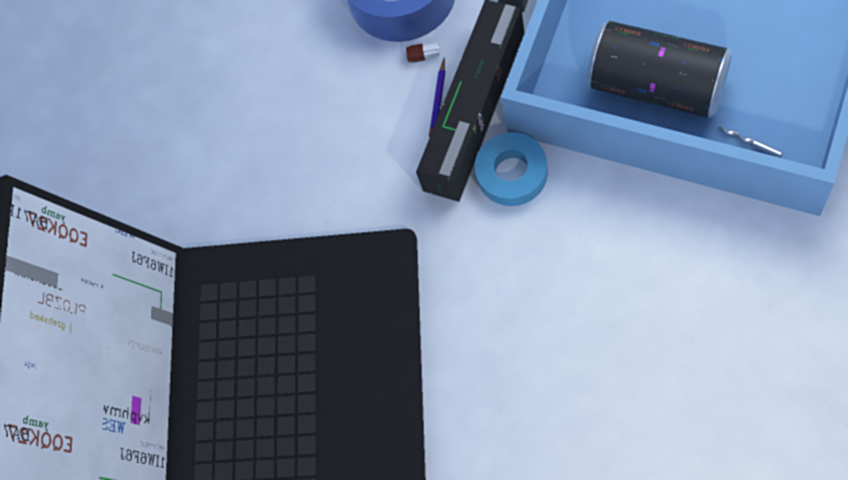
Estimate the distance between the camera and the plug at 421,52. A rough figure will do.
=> About 119 cm.
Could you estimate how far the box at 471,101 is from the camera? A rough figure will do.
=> About 112 cm.
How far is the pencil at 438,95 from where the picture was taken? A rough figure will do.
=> About 117 cm.
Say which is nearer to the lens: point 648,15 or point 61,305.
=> Point 61,305.
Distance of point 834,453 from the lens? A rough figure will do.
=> About 100 cm.
